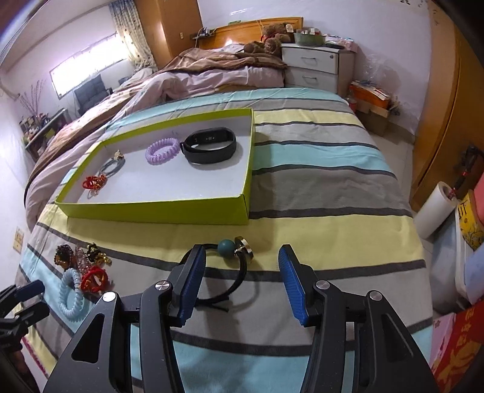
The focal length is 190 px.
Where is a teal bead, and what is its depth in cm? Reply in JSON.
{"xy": [226, 248], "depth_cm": 12.6}
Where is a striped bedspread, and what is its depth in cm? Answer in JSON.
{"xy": [325, 194], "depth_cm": 15.1}
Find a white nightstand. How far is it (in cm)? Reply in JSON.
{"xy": [316, 67], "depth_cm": 84.0}
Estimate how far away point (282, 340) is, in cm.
8.9
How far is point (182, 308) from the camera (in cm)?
6.7
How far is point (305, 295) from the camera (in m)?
0.07
